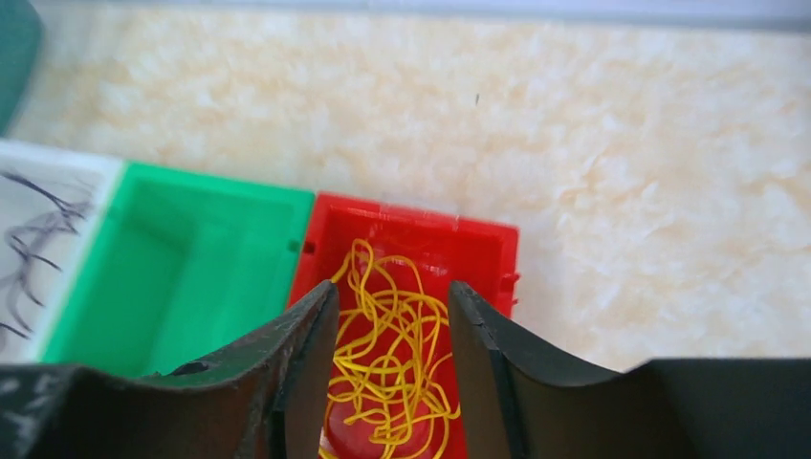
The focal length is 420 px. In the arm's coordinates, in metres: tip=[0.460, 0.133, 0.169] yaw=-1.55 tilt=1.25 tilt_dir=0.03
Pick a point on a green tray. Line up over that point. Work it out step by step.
Green tray: at (184, 281)
Going straight down, the gripper lands at: (402, 339)
Offset right in the image ~ -0.163 m
Offset up in the image ~ 0.042 m
Image right, in the arm's axes = (cos(yaw), sin(yaw)) = (cos(-1.55), sin(-1.55)) = (0.021, -1.000)
Image up, in the arm's axes = (-sin(yaw), cos(yaw)) = (1.000, 0.021)
Move = offset right * image right + offset up * image up = -0.163 * (0.021, -1.000) + 0.042 * (1.000, 0.021) = (0.039, 0.164) m
Goal = tip + move = (0.460, 0.133) + (0.039, 0.164) = (0.499, 0.297) m
Length of the move = sqrt(0.039**2 + 0.164**2) = 0.169 m
Already lined up (within 0.02 m)? 0.169 >= 0.02, so no
